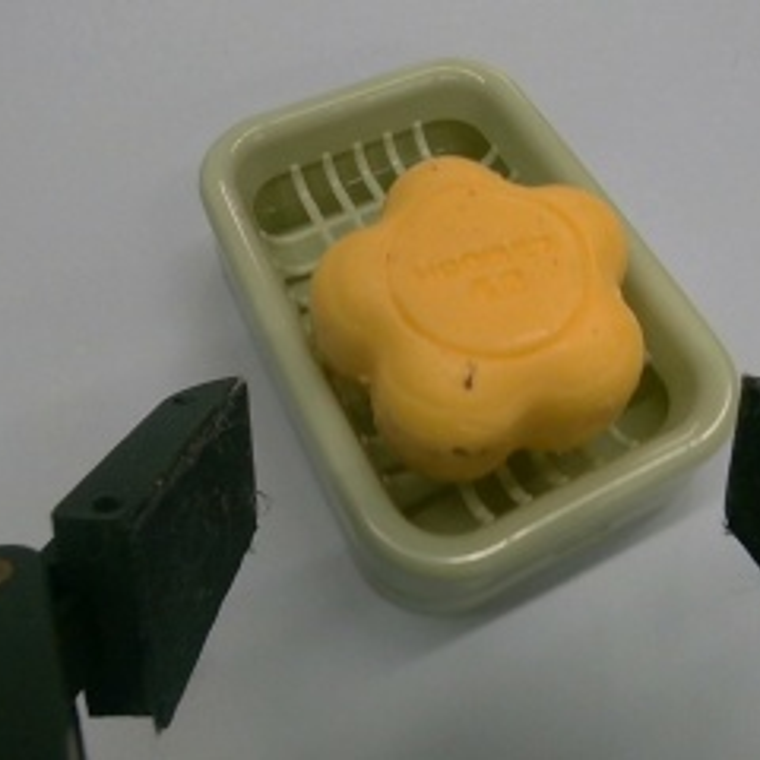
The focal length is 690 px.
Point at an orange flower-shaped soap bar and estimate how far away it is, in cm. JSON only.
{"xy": [476, 321], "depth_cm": 12.8}
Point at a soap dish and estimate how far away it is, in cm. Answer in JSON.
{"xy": [454, 543], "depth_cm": 12.3}
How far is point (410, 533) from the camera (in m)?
0.12
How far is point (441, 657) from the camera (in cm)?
14.4
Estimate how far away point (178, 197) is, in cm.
19.7
